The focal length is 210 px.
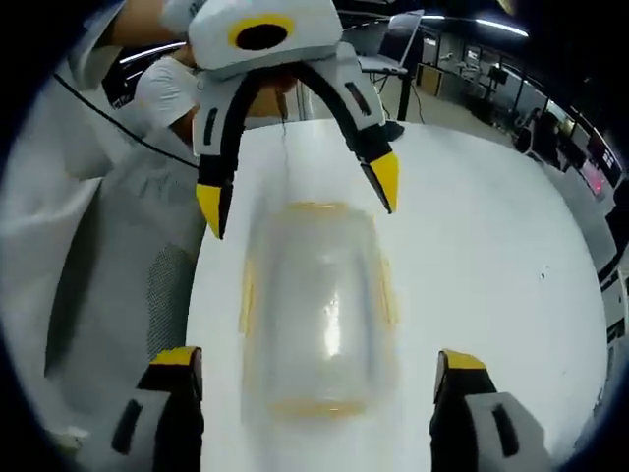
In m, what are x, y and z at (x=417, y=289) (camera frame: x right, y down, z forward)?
(0.121, 0.048, 0.221)

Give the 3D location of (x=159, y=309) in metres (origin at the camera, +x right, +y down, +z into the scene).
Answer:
(-0.202, 0.079, 0.206)

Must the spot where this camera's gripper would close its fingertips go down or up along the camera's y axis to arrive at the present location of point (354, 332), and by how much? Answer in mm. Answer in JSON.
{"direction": "down", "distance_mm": 32}

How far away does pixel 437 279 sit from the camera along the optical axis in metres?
0.226

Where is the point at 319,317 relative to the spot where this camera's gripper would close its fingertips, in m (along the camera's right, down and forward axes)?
(-0.006, 0.017, 0.084)

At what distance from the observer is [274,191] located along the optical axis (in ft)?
1.045

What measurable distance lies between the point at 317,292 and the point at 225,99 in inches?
8.00

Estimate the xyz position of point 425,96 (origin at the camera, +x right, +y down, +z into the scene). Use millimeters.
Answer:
(2035, -2812, 2654)

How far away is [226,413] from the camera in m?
0.153

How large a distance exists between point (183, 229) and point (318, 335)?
256mm

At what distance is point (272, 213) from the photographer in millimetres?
293

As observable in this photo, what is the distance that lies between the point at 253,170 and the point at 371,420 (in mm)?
416

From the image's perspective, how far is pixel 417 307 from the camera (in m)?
0.210

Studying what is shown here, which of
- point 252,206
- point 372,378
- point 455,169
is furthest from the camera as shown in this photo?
point 455,169

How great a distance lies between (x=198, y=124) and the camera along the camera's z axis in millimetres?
108

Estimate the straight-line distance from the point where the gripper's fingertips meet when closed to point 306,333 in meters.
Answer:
0.085

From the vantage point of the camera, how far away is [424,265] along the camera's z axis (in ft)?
0.778

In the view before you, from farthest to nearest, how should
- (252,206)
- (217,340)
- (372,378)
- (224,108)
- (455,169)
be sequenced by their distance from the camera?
(455,169), (252,206), (217,340), (372,378), (224,108)

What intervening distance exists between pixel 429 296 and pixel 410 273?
0.124 ft

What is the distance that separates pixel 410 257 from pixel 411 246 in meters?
0.017

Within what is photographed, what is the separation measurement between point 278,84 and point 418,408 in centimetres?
33.2

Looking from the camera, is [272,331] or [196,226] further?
[196,226]

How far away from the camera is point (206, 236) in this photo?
0.278 metres

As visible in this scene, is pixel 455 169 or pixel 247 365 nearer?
pixel 247 365

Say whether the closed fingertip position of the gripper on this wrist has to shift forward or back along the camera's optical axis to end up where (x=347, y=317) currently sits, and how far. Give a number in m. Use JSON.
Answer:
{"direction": "forward", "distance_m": 0.083}

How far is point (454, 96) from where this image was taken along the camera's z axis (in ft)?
9.185

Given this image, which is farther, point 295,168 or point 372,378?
point 295,168
